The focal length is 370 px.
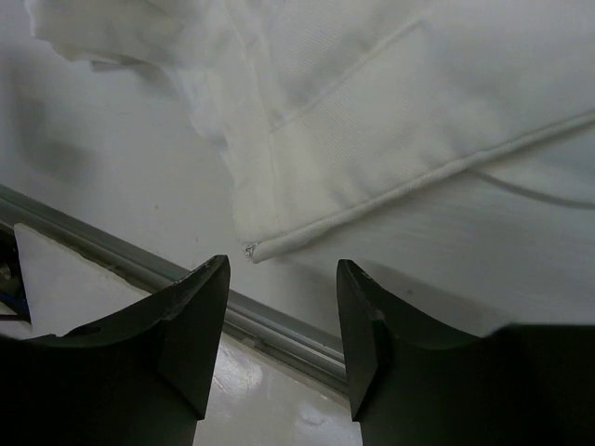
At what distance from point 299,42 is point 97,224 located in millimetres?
223

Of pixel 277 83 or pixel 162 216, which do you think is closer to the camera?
pixel 277 83

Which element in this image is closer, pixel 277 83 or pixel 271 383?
pixel 277 83

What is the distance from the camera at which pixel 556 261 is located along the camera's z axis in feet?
0.434

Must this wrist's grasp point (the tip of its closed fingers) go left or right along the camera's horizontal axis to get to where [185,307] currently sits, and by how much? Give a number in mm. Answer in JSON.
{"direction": "left", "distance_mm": 22}

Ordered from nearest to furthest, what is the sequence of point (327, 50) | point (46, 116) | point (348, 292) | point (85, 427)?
1. point (85, 427)
2. point (348, 292)
3. point (327, 50)
4. point (46, 116)

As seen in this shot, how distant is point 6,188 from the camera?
0.359m

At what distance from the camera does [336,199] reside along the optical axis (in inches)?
6.68

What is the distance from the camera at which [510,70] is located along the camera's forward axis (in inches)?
4.86

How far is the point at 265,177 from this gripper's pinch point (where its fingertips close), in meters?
0.057

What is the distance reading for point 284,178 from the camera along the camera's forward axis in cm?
18.1

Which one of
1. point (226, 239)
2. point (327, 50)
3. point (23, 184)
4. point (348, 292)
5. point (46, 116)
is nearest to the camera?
point (348, 292)

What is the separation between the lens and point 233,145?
19.3 cm

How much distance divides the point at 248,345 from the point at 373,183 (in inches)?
5.32

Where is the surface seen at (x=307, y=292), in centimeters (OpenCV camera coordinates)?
(0.5, 3.4, 19.7)

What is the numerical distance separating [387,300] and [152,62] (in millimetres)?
195

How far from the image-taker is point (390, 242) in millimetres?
164

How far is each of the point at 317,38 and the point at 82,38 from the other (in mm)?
121

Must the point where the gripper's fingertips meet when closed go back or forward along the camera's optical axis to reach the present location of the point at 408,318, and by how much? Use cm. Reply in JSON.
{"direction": "back", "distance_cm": 6.3}

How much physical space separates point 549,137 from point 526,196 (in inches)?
0.85

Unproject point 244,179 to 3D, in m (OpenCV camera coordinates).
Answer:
(-0.028, -0.026, 0.192)

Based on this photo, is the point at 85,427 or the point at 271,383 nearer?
the point at 85,427

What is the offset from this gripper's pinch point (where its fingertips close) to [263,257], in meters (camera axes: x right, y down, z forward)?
(-0.011, -0.002, 0.037)

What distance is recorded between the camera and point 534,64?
120 mm

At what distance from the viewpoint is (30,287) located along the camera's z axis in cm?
37.9

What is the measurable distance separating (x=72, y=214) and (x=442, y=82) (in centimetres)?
30.2

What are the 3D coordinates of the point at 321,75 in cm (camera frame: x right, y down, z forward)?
(1.0, -6.7, 16.0)
